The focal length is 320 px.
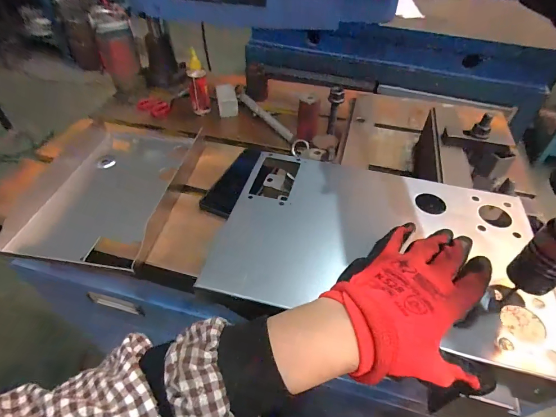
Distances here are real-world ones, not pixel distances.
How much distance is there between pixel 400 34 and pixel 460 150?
0.756 metres

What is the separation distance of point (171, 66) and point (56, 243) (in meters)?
0.555

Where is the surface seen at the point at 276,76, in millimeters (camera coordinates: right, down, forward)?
(-6, -472, 1138)

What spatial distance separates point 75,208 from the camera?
22.22 inches

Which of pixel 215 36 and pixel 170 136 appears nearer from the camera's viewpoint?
pixel 170 136

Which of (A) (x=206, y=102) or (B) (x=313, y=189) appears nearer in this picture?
(B) (x=313, y=189)

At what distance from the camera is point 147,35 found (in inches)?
30.93

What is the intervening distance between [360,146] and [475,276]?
0.978ft

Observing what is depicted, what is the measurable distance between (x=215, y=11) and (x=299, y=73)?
0.367m

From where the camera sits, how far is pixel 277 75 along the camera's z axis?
114.0 cm

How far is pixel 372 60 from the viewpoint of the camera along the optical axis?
113.3 centimetres

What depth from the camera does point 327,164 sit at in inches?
15.53

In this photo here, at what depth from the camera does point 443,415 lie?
0.695 m

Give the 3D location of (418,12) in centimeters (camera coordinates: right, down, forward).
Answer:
(47.8, -66.6, 108.7)

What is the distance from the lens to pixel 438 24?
105.6 cm

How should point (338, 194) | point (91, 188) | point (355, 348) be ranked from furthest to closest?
point (91, 188) → point (338, 194) → point (355, 348)

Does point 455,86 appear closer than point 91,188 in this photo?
No

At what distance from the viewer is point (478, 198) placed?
36.0 cm

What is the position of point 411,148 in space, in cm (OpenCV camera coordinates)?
(27.1, -12.2, 64.6)

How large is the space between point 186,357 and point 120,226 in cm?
52.1

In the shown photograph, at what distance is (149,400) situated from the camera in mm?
193

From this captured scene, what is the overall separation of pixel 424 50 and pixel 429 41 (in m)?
0.027

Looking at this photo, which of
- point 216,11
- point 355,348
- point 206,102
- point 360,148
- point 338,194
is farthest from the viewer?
point 216,11
